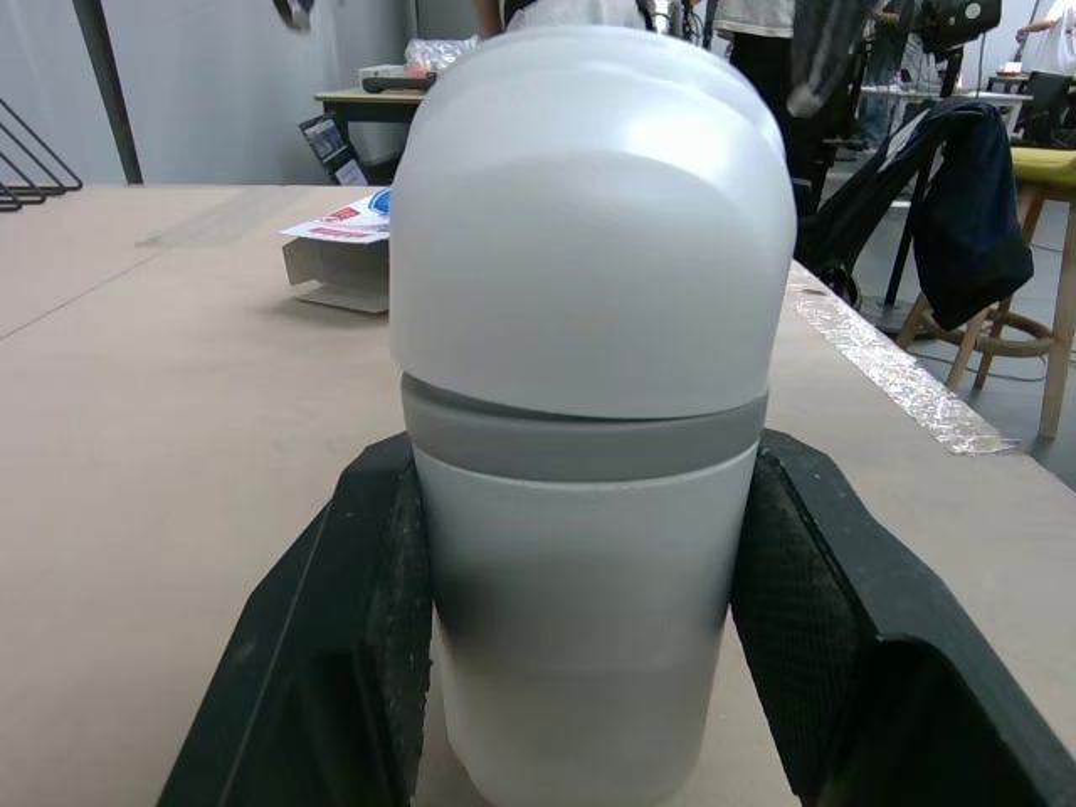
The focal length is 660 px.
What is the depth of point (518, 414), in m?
0.066
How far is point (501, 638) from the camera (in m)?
0.078
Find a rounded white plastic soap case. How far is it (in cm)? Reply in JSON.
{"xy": [590, 301], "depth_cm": 6.2}
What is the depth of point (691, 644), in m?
0.080
